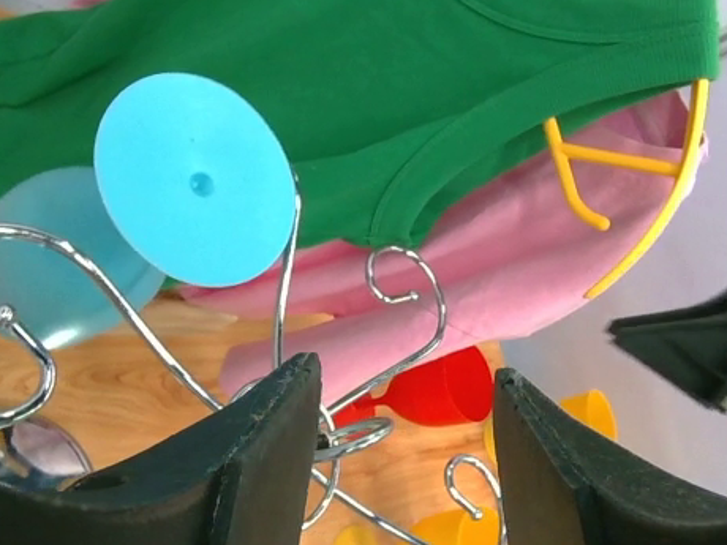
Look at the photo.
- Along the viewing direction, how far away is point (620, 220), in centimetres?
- 30.2 cm
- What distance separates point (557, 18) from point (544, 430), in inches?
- 9.8 in
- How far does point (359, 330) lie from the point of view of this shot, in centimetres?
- 39.3 cm
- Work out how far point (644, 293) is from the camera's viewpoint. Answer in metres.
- 0.894 m
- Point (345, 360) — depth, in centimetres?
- 39.3 cm
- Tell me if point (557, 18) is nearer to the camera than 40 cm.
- yes
